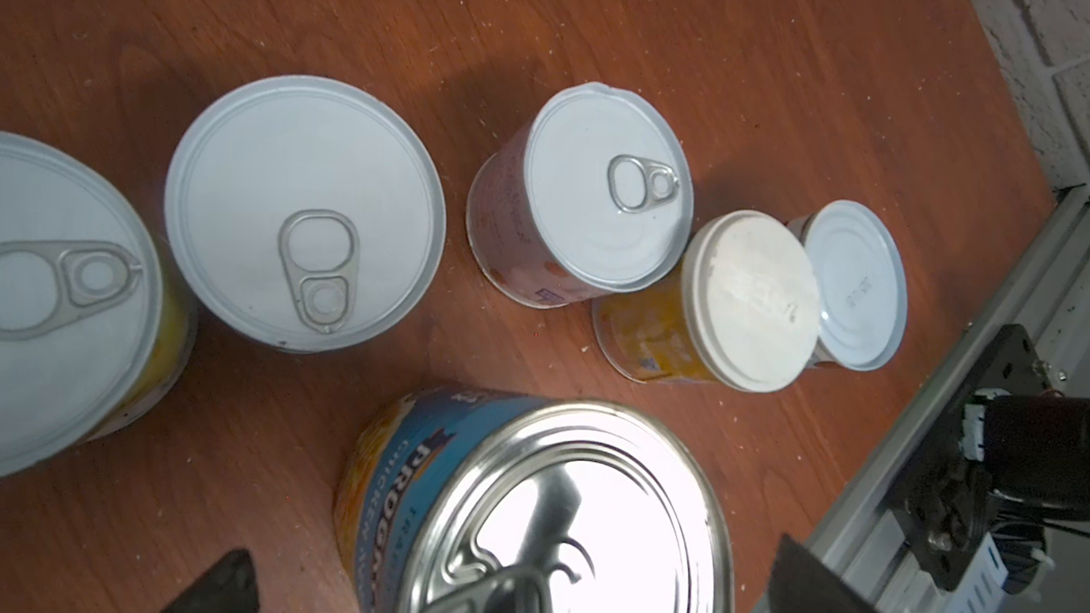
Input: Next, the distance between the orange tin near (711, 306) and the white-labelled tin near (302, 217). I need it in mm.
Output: 140
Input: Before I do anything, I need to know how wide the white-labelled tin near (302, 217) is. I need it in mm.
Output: 74
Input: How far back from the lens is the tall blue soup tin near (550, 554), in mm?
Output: 117
